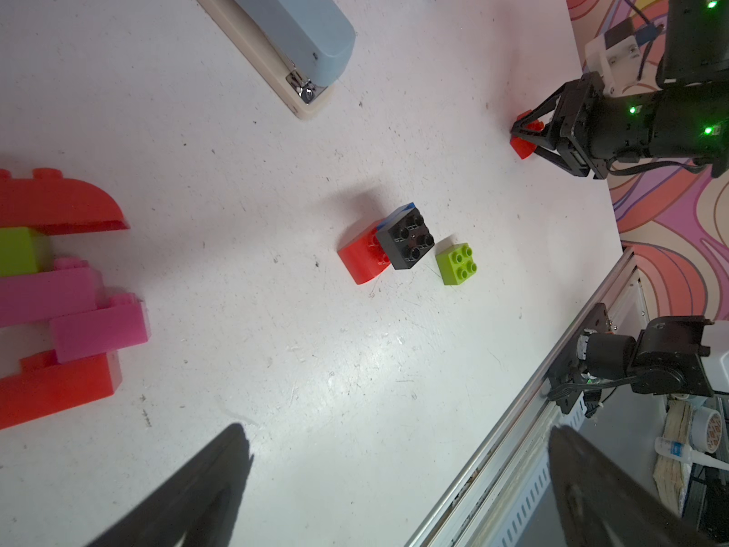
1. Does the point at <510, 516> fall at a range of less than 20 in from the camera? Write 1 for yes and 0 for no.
1
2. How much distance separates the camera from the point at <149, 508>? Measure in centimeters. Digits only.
6.9
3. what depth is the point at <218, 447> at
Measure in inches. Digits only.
3.4
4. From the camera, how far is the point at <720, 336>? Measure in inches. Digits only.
12.2
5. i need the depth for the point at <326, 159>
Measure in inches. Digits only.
9.9
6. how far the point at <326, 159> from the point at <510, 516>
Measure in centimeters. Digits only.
41.5
